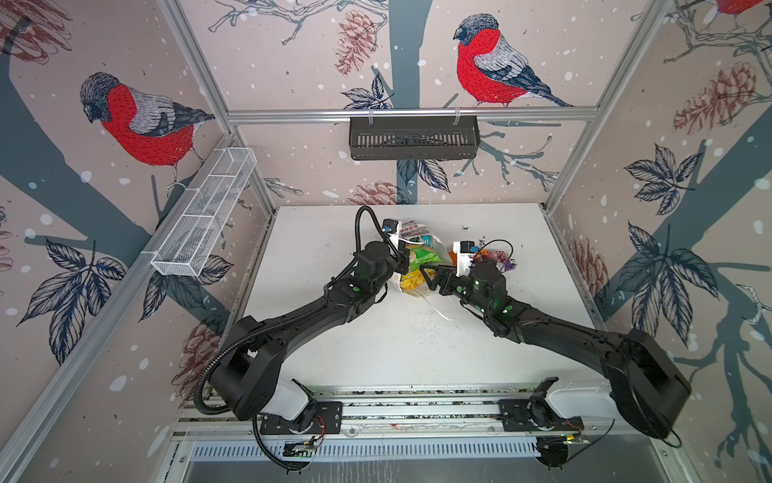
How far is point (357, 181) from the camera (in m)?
1.176
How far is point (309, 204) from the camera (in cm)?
125.3
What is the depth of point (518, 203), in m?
1.241
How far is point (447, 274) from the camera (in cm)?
71.8
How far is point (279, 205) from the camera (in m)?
1.248
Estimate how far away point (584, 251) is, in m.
1.037
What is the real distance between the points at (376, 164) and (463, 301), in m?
0.639
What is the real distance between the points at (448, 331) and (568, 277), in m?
0.482
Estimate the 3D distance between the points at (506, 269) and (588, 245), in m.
0.307
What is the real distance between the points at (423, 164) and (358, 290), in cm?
65.3
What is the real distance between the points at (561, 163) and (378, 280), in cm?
89.1
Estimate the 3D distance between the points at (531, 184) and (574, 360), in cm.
83.3
